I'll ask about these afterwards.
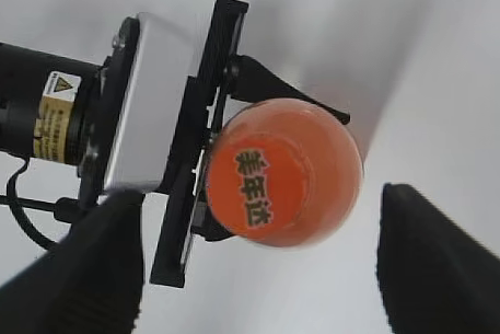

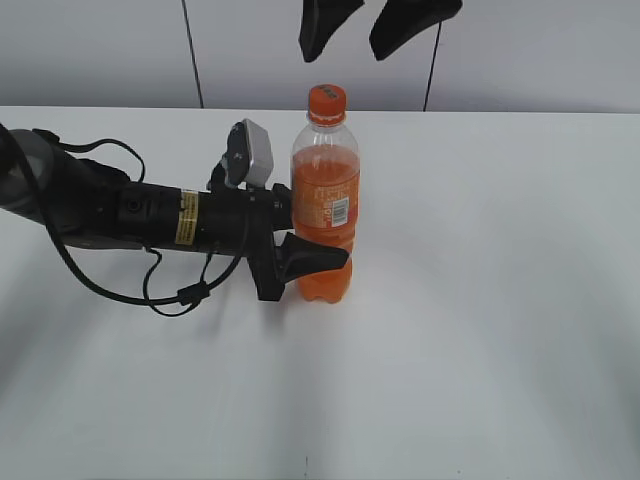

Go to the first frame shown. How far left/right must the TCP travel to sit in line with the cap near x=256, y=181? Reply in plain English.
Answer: The left-right offset of the cap near x=256, y=181 with respect to the end effector is 0.001 m to the left.
